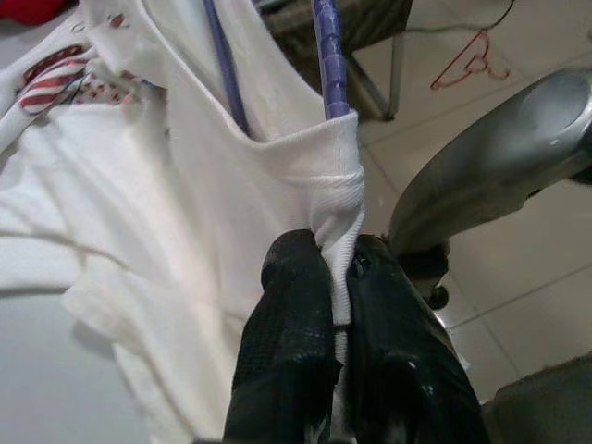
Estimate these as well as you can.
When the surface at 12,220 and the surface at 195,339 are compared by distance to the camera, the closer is the surface at 195,339.
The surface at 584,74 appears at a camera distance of 319 mm.
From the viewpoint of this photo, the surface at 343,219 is 75 mm away.
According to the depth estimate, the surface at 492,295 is 915 mm from the camera.
